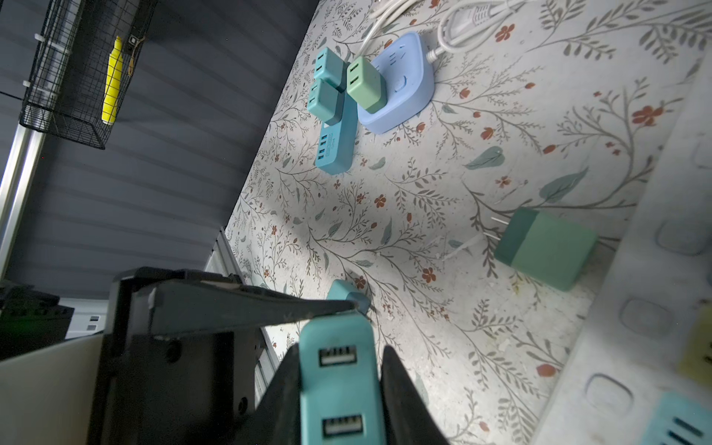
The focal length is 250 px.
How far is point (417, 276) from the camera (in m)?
0.253
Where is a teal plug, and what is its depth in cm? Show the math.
Location: (325, 102)
Opposite edges: (309, 93), (341, 112)
Size in the image = sqrt((341 - 309)**2 + (112 - 93)**2) = 37 px
Physical size ~ 5.0 cm
Depth = focal length * physical size / size in the image = 250 * 5.0 / 37 = 33.8 cm
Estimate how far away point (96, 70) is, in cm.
46.2
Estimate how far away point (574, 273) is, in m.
0.152
